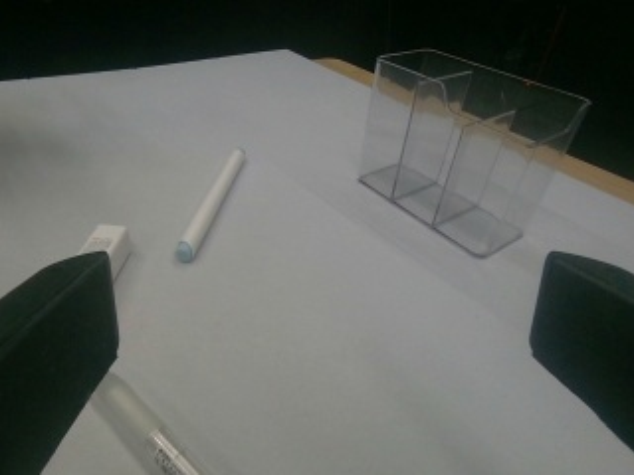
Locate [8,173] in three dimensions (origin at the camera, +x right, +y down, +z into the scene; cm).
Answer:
(-24.7, -5.2, 32.3)

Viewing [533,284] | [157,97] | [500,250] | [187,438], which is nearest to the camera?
[187,438]

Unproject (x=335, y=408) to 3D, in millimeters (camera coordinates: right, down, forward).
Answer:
(8, 79, 201)

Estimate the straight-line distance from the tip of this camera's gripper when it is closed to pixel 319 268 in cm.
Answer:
16.6

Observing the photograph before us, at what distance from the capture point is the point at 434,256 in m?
0.302

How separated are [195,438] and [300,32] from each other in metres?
1.386

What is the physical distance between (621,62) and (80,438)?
82.18 inches

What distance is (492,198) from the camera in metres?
0.278

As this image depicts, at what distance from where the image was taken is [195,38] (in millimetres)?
1127

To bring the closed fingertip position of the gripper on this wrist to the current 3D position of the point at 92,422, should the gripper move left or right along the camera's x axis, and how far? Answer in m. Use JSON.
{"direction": "left", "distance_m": 0.095}

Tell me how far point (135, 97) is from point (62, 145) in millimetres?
130

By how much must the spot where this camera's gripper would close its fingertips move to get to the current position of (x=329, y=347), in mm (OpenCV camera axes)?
(8, 51, 116)

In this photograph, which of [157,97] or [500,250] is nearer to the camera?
[500,250]

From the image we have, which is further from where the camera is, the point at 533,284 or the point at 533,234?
the point at 533,234

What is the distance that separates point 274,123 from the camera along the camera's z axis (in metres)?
0.454

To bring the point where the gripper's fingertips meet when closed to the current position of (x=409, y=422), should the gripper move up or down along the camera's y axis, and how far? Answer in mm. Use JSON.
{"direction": "down", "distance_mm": 78}

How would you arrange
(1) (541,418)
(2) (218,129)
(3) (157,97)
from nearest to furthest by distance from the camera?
1. (1) (541,418)
2. (2) (218,129)
3. (3) (157,97)

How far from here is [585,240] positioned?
0.338 meters

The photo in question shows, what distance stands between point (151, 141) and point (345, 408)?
307 millimetres

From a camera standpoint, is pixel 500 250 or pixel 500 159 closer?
pixel 500 159

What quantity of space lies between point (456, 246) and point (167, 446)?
228mm

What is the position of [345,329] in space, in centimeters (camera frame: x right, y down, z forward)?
(1.5, 5.1, 24.0)

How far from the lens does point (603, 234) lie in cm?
34.8

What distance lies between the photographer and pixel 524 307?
271 millimetres

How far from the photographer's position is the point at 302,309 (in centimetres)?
24.7

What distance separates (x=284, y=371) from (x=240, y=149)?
0.724 feet

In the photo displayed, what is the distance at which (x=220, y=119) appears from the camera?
1.477 ft
